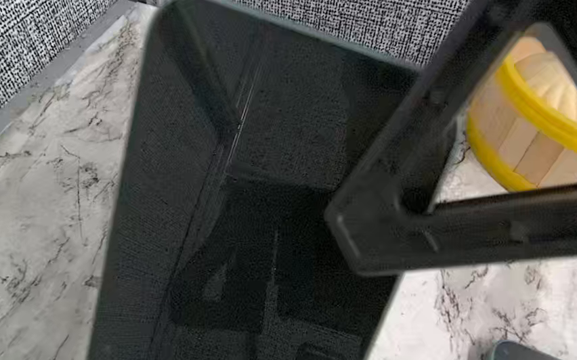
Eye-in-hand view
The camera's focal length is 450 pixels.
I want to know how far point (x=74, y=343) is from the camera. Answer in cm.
About 24.1 centimeters from the camera.
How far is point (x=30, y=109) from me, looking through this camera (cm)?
Looks like 35.8 centimeters.
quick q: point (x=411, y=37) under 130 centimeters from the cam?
yes
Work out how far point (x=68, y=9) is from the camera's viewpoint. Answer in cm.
44.8 centimeters from the camera.
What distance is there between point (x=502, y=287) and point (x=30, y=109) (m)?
Roughly 0.368 meters in a straight line.
